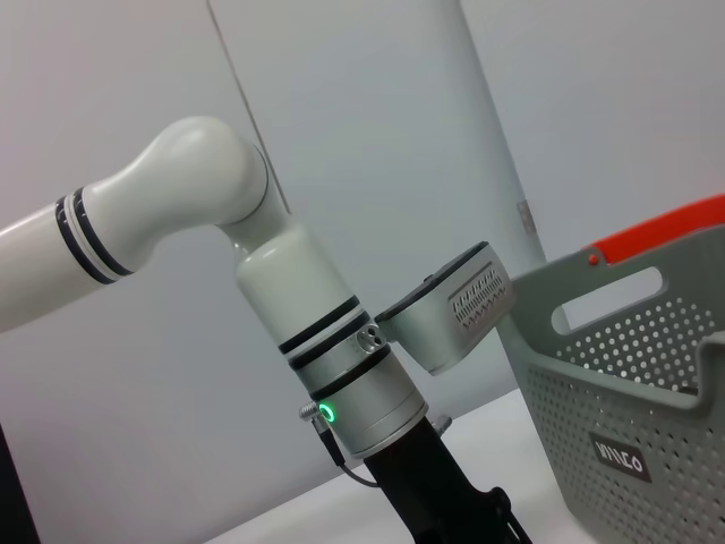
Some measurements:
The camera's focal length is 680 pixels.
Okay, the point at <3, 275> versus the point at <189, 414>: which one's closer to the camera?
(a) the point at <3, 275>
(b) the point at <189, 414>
(a)
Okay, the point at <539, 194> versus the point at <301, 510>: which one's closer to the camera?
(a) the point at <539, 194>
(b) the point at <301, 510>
(b)
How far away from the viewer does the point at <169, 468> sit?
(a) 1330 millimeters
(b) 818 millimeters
(b)
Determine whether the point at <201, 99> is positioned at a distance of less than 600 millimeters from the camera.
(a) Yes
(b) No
(b)
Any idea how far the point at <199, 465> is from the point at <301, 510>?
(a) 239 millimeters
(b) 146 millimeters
(b)
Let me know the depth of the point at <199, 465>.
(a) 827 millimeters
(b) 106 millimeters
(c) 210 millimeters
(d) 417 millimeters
(a)
